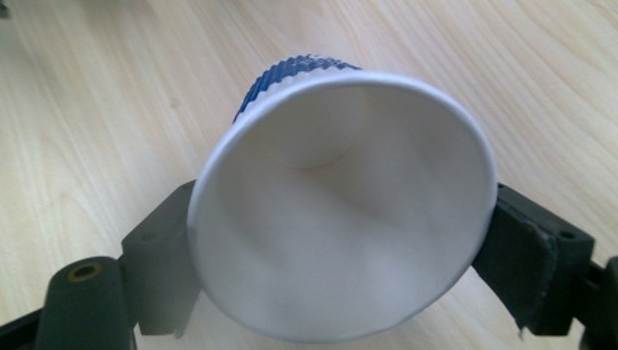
**Question:** Could you estimate how far the paper cup near (343,212) is from the camera? Round it.
**Answer:** 13 cm

**Question:** For this image, determine the depth of the surface at (351,53). Round it.
**Answer:** 19 cm

**Question:** Tell me the distance from the viewpoint to the surface at (389,180). Round it.
**Answer:** 11 cm

**Question:** Tell me if the surface at (586,235) is nearer to the camera than 3 cm.
**Answer:** no

**Question:** Say how far the surface at (579,150) is from the paper cup near (343,212). Round it.
**Answer:** 15 cm

